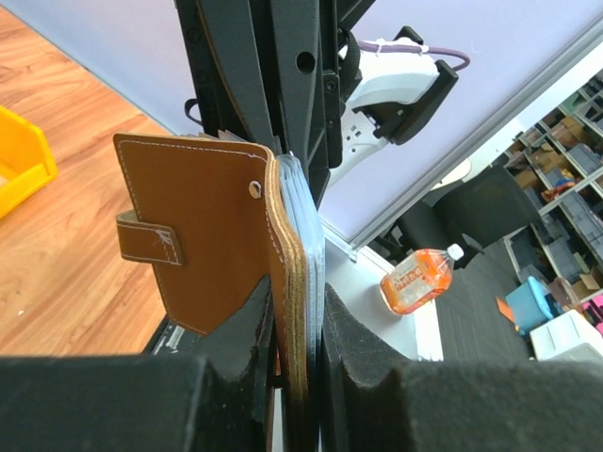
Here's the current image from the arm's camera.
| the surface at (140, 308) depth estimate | 55 cm |
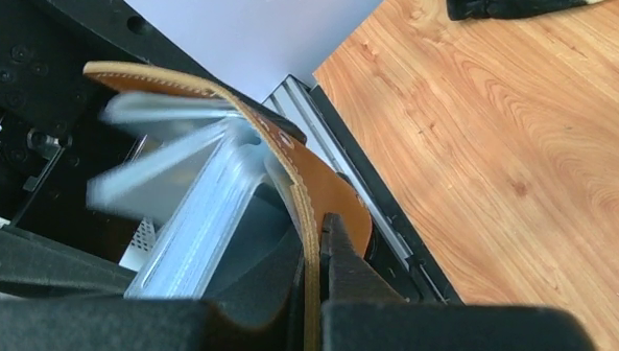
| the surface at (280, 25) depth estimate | 64 cm |
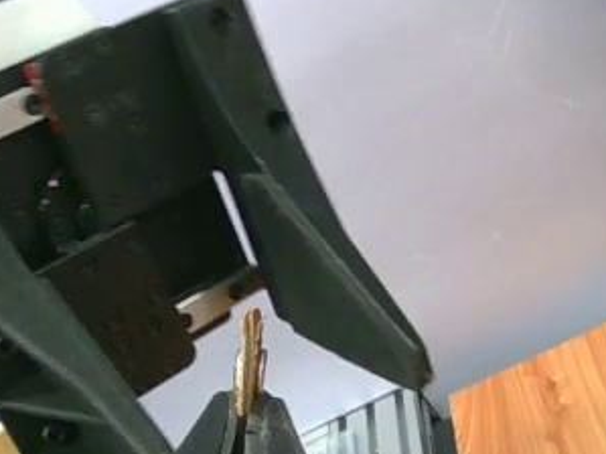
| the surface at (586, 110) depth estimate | 65 cm |
